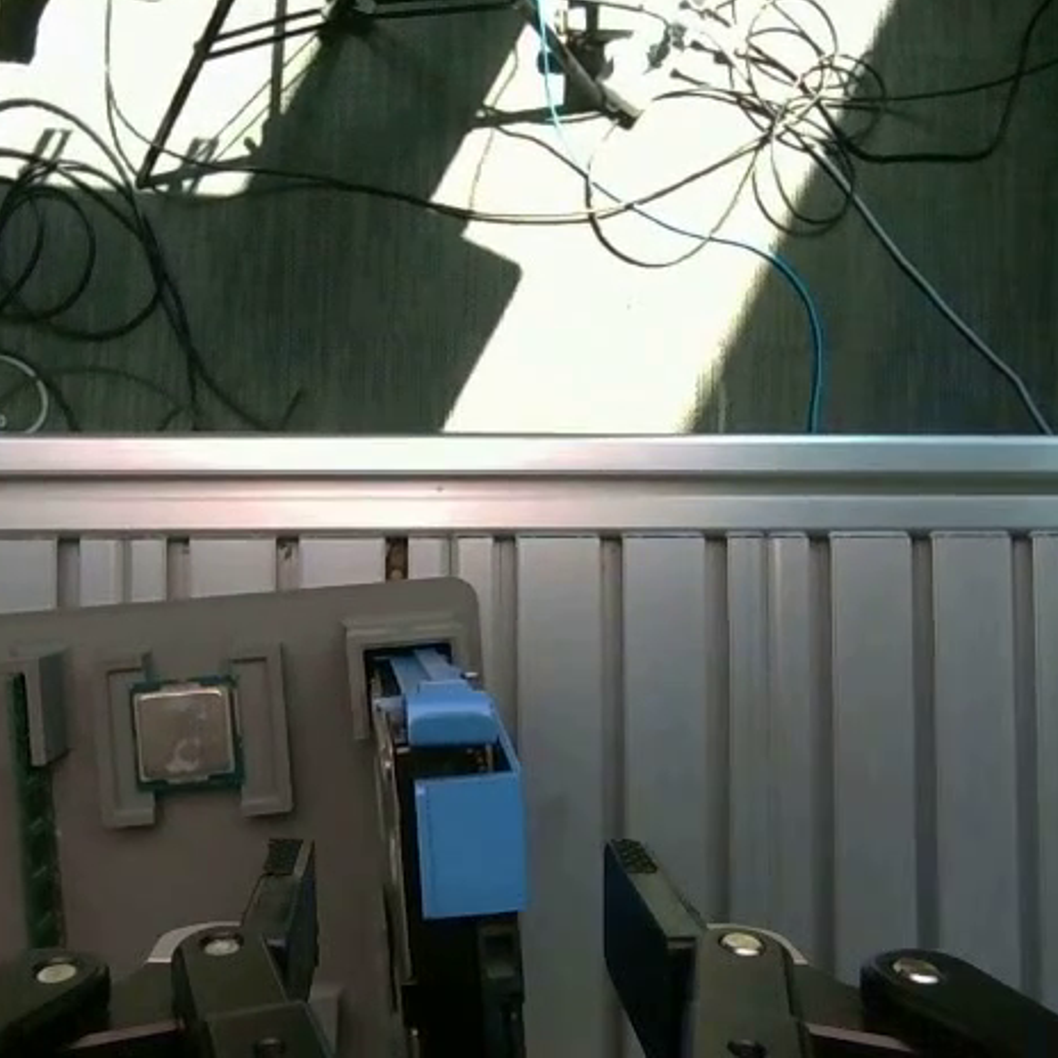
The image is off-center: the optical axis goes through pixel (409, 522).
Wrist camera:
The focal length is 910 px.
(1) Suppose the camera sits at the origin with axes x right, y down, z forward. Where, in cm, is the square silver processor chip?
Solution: (-7.7, 6.6, 30.7)
